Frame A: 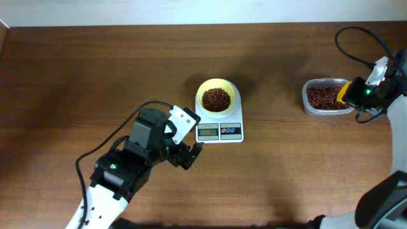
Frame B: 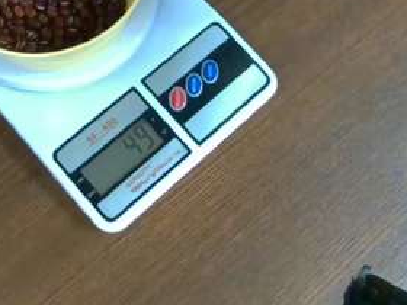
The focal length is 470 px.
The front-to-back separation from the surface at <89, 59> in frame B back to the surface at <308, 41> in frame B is 84 mm.
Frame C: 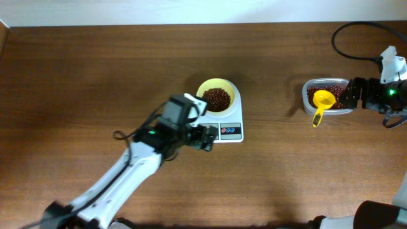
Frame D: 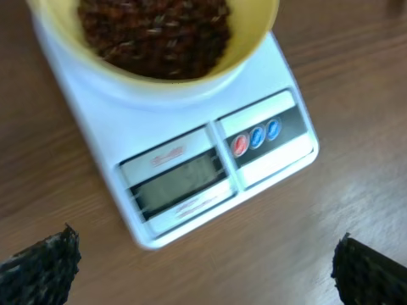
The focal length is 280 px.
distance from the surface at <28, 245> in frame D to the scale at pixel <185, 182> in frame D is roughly 108 mm
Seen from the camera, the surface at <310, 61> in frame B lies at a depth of 346 mm.
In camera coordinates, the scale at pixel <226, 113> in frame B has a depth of 307 mm.
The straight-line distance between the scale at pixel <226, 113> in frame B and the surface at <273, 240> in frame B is 84 mm.
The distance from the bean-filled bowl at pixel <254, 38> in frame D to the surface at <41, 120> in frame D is 148 mm.
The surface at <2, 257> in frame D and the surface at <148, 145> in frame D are 116 mm apart.
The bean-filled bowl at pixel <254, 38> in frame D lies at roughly 143 mm from the camera.
